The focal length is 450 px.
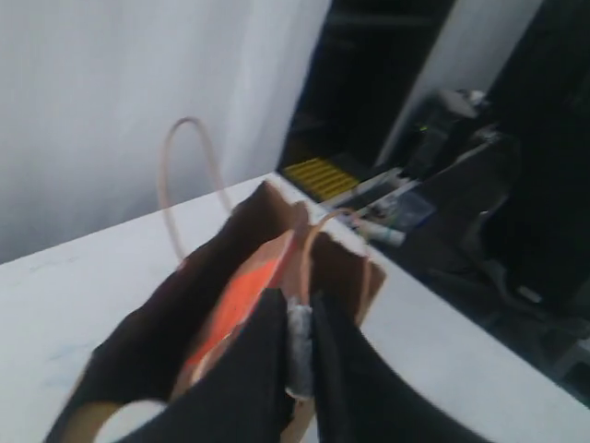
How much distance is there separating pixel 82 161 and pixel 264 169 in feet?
1.45

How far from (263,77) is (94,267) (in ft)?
1.45

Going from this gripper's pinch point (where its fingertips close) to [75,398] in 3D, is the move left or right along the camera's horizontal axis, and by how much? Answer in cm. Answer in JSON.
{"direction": "left", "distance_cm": 10.8}

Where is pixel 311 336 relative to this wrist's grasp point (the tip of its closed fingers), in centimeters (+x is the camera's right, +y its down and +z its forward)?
(0.2, -0.3, -2.4)

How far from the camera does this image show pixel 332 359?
8.2 centimetres

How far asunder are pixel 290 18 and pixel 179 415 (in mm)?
816

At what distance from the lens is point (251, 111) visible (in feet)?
2.90

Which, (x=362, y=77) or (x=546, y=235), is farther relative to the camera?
(x=362, y=77)

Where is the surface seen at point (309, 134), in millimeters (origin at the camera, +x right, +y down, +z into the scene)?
(90, -398, 2702)

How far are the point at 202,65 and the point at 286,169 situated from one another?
61.12 inches

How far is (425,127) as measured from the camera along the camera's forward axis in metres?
2.46

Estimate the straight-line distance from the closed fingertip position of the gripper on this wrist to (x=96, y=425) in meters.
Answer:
0.15

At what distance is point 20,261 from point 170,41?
1.211 ft

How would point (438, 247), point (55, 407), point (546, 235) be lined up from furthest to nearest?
point (438, 247), point (546, 235), point (55, 407)

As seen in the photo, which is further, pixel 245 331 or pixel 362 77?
pixel 362 77

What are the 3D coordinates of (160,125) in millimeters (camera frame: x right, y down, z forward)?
(-218, -122, 742)

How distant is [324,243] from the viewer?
376 millimetres

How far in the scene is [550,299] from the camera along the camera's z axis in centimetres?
152.3

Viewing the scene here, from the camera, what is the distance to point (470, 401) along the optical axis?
0.62 m

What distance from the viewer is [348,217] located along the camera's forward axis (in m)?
2.04

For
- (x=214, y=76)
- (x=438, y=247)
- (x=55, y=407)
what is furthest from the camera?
(x=438, y=247)

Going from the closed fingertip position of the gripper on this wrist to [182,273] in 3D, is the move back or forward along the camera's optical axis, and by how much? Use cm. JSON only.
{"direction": "forward", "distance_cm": 19.3}

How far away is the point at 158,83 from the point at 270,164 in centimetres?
40.4

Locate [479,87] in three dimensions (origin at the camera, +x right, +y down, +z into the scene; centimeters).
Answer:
(119.4, -73.2, 294.2)

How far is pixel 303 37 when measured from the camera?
2.816 ft

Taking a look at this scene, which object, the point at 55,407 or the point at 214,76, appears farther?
the point at 214,76

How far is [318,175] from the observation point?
2.29 meters
